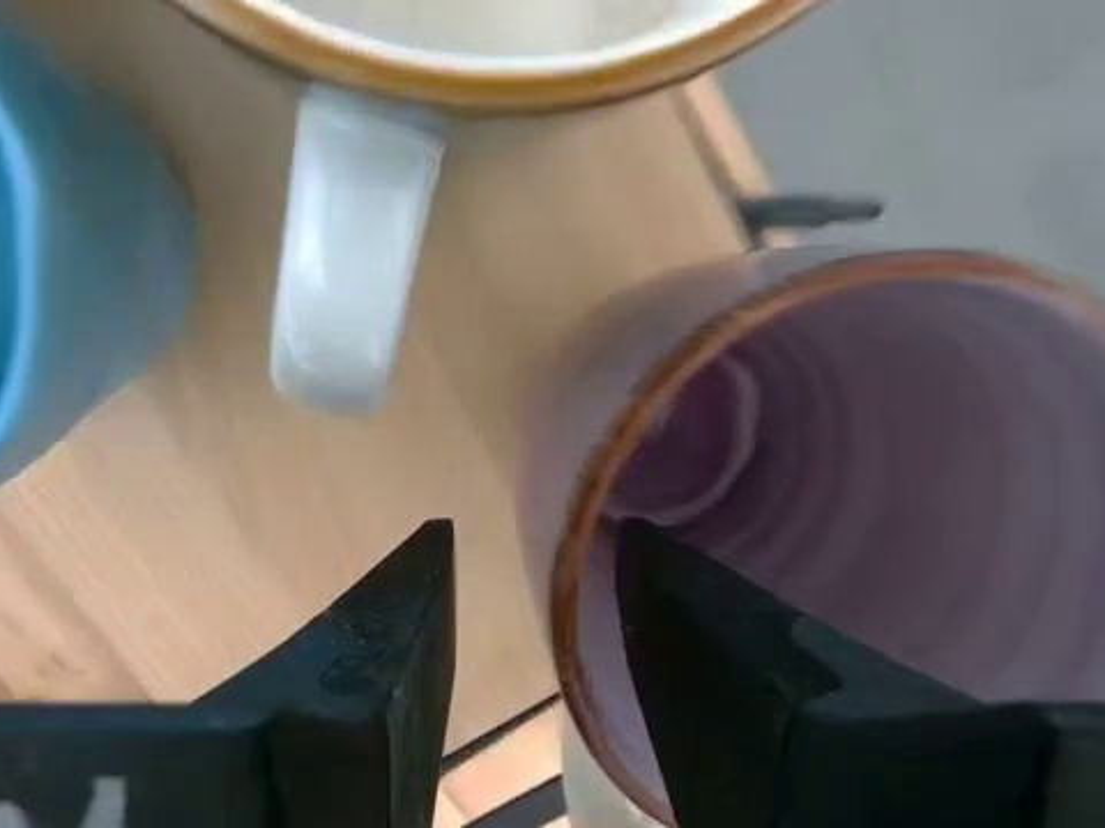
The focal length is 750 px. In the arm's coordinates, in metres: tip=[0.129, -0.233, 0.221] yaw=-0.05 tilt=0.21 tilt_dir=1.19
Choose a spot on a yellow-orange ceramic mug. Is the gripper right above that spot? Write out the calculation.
Yellow-orange ceramic mug: at (410, 65)
Where the gripper would land: (486, 433)
Error right in the picture ~ -0.018 m
Error up in the picture ~ 0.054 m
Picture right, in the arm's axes = (cos(yaw), sin(yaw)) = (cos(-0.05), sin(-0.05)) = (0.999, -0.050)
Picture up, in the arm's axes = (-sin(yaw), cos(yaw)) = (0.050, 0.999)
Move = error right * picture right + error up * picture up = -0.018 * (0.999, -0.050) + 0.054 * (0.050, 0.999) = (-0.015, 0.055) m
New position = tip + move = (0.129, -0.233) + (-0.015, 0.055) = (0.114, -0.178) m
Distance to move = sqrt((-0.015)**2 + 0.055**2) = 0.057 m
Lined up (within 0.02 m)? 0.057 >= 0.02, so no
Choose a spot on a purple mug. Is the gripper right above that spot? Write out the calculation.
Purple mug: at (968, 516)
Where the gripper would land: (486, 433)
Error right in the picture ~ 0.080 m
Error up in the picture ~ -0.003 m
Picture right, in the arm's axes = (cos(yaw), sin(yaw)) = (cos(-0.05), sin(-0.05)) = (0.999, -0.050)
Picture up, in the arm's axes = (-sin(yaw), cos(yaw)) = (0.050, 0.999)
Move = error right * picture right + error up * picture up = 0.080 * (0.999, -0.050) + (-0.003) * (0.050, 0.999) = (0.080, -0.007) m
New position = tip + move = (0.129, -0.233) + (0.080, -0.007) = (0.209, -0.240) m
Distance to move = sqrt(0.080**2 + (-0.007)**2) = 0.080 m
Lined up (within 0.02 m)? 0.080 >= 0.02, so no
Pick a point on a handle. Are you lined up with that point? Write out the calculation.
Handle: at (374, 175)
Where the gripper would land: (486, 433)
Error right in the picture ~ -0.021 m
Error up in the picture ~ 0.049 m
Picture right, in the arm's axes = (cos(yaw), sin(yaw)) = (cos(-0.05), sin(-0.05)) = (0.999, -0.050)
Picture up, in the arm's axes = (-sin(yaw), cos(yaw)) = (0.050, 0.999)
Move = error right * picture right + error up * picture up = -0.021 * (0.999, -0.050) + 0.049 * (0.050, 0.999) = (-0.019, 0.050) m
New position = tip + move = (0.129, -0.233) + (-0.019, 0.050) = (0.110, -0.183) m
Distance to move = sqrt((-0.019)**2 + 0.050**2) = 0.053 m
Lined up (within 0.02 m)? 0.053 >= 0.02, so no
